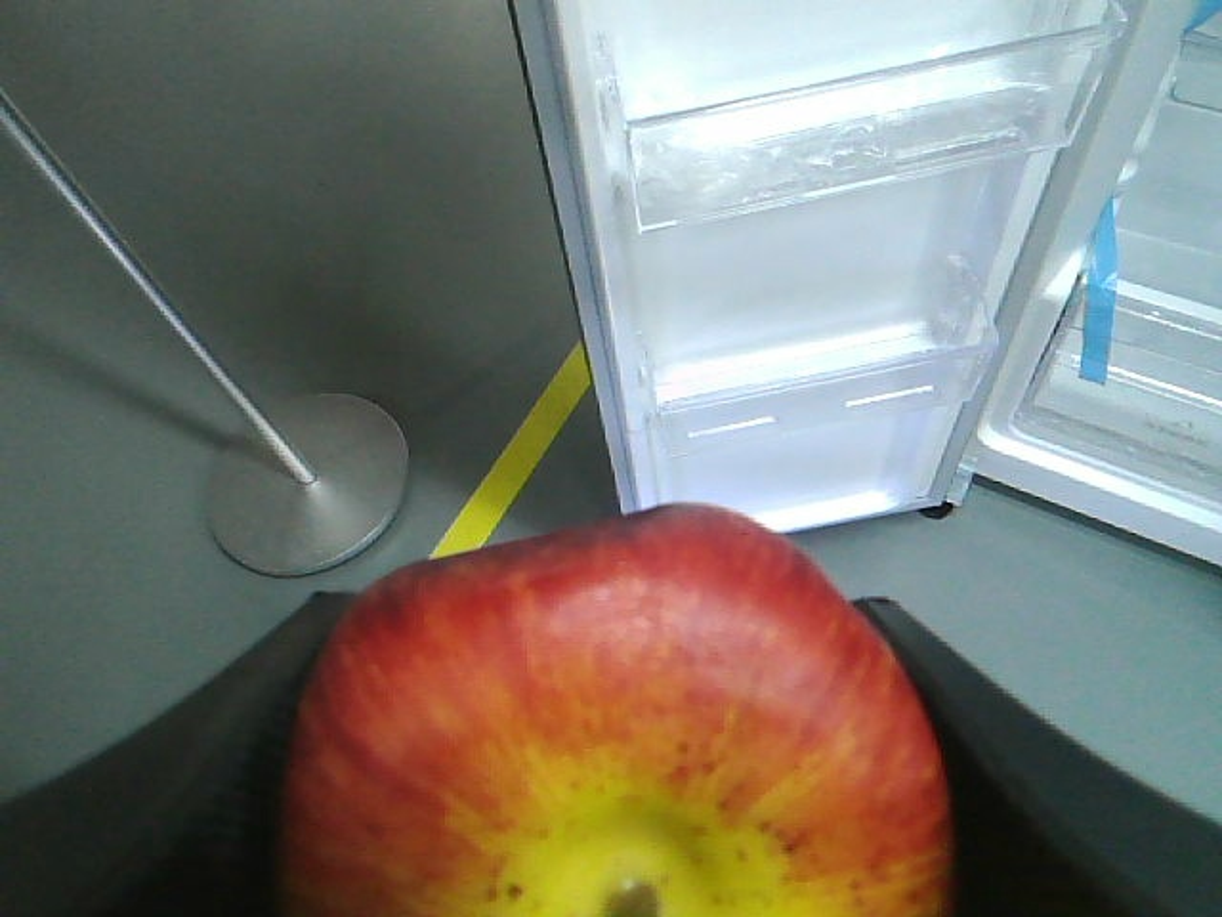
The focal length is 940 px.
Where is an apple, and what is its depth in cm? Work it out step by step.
Pixel: (638, 715)
Endpoints: (298, 711), (923, 711)
Span in the image = 923 − 298 = 625 px
True span ≈ 6.0 cm
Depth = focal length × true span / span in the image = 940 × 6.0 / 625 = 9.0 cm
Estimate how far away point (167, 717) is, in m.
0.09
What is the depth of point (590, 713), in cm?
8.8
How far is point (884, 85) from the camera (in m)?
0.52
